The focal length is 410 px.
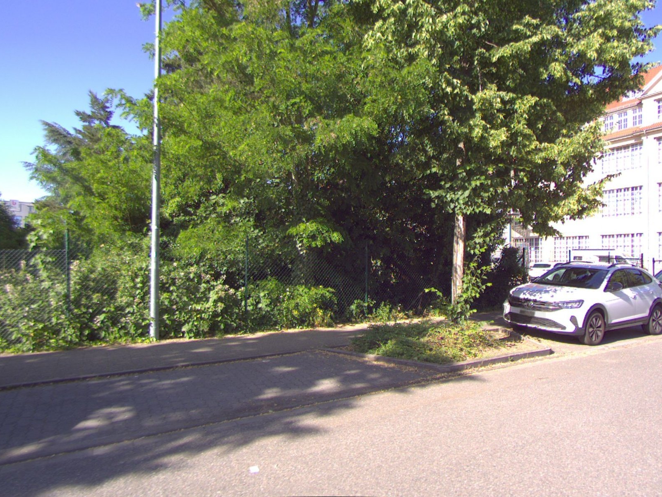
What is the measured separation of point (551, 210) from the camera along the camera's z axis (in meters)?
7.24

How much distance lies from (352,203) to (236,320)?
3.85 m

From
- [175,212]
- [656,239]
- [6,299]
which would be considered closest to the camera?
[6,299]

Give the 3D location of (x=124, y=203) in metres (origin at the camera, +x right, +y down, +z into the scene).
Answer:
(-5.01, -1.03, 9.89)

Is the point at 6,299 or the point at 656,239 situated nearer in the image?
the point at 6,299

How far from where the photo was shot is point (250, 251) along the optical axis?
852 cm

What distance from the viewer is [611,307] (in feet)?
27.0

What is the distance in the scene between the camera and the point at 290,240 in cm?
939

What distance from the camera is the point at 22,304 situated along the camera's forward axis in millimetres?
6728

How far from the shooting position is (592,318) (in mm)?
7809

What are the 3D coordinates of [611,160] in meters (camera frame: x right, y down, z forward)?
(34.07, -10.21, 49.51)

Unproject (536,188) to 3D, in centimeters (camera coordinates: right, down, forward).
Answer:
(380, -107, 756)

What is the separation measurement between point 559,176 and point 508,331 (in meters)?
3.12

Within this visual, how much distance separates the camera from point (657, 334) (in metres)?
8.83

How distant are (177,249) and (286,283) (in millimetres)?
2465

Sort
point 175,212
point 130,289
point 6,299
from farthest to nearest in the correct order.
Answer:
1. point 175,212
2. point 130,289
3. point 6,299

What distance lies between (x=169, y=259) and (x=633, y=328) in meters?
11.1

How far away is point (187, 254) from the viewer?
1024 cm

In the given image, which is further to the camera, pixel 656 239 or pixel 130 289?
pixel 656 239

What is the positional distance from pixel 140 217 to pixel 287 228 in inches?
177

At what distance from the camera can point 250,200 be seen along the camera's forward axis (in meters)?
10.3

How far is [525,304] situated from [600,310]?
4.59ft
